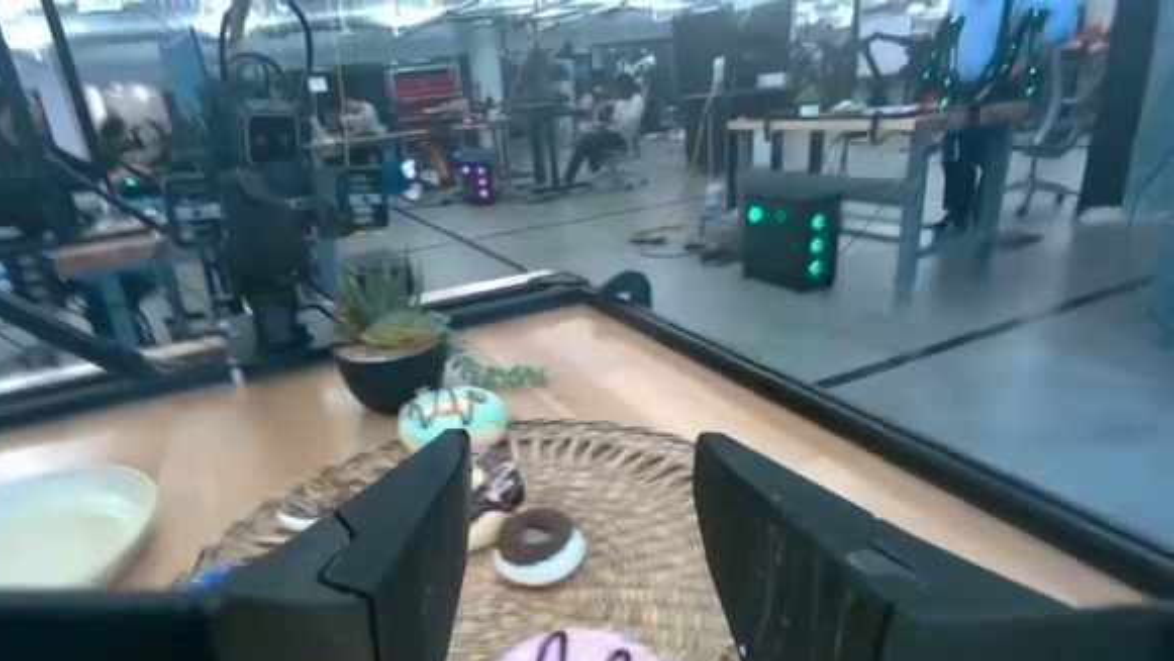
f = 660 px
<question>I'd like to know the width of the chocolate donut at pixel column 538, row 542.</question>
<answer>4.8 cm, roughly.</answer>
